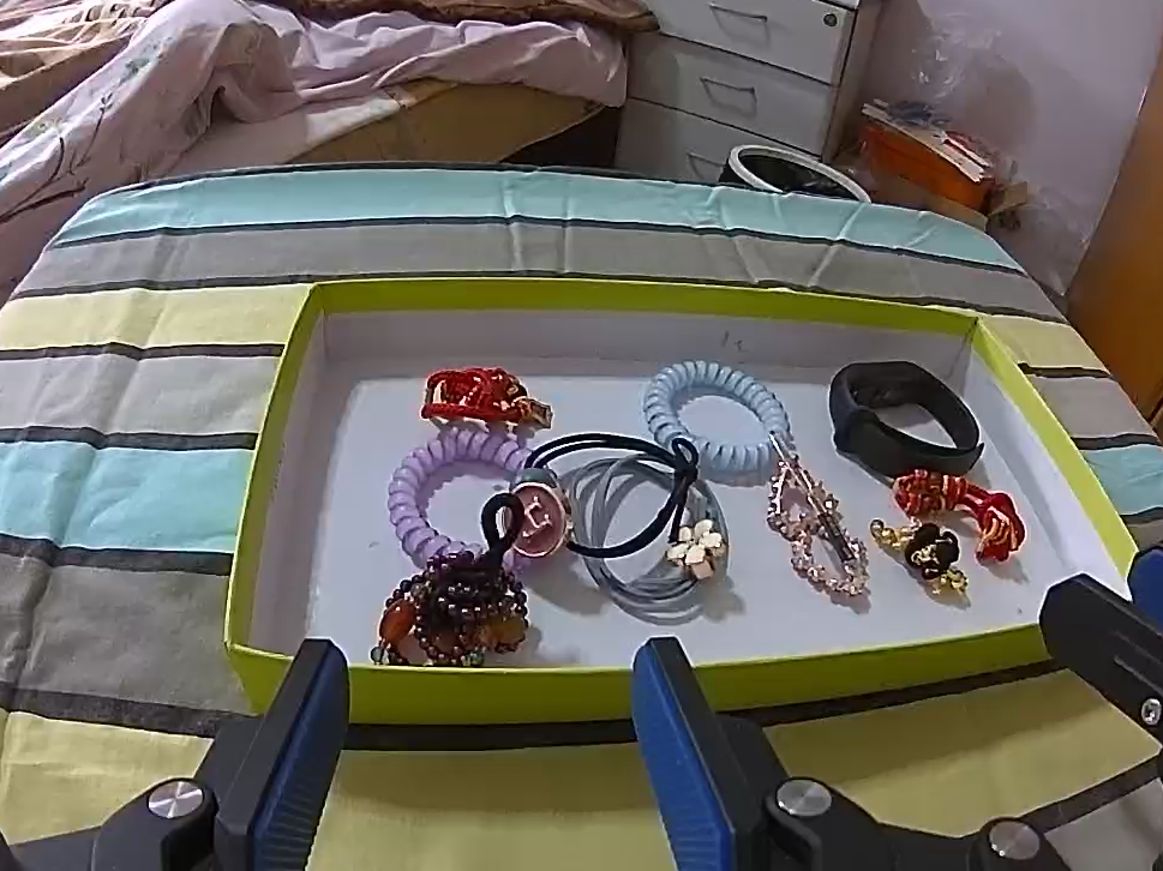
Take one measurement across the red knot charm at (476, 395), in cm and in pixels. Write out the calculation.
True span ≈ 3.8 cm
Opposite edges: (426, 391), (538, 401)
Span in pixels = sqrt((538 - 426)^2 + (401 - 391)^2) = 112 px
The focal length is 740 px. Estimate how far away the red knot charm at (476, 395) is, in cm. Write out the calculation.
Depth = focal length * true span / span in pixels = 740 * 3.8 / 112 = 25.1 cm
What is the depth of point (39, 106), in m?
0.684
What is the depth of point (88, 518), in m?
0.208
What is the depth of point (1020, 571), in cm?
21.4
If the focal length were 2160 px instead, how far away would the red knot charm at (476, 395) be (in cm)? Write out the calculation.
Depth = focal length * true span / span in pixels = 2160 * 3.8 / 112 = 73.3 cm
